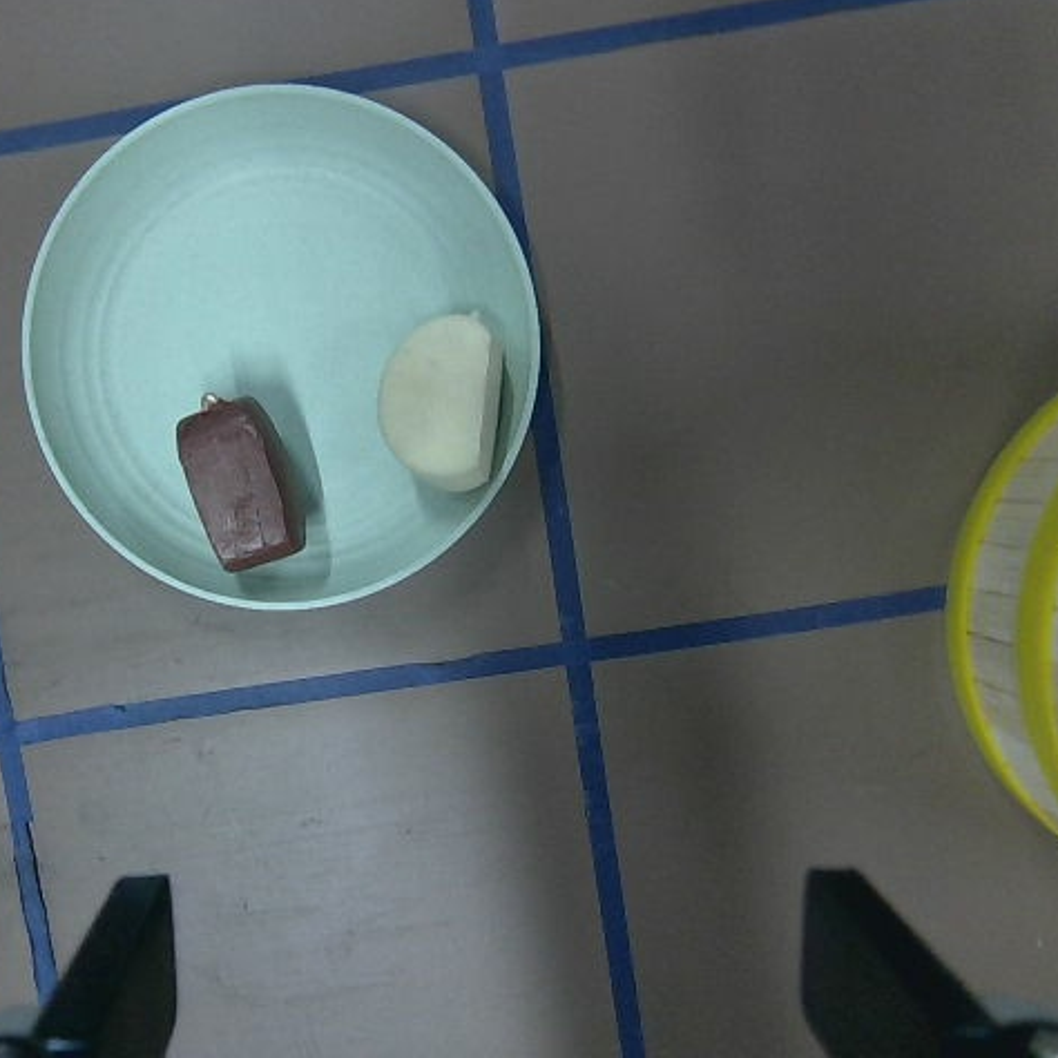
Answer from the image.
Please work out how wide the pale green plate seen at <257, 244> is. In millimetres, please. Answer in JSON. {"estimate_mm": 201}
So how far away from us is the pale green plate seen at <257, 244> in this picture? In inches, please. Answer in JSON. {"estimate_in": 16}
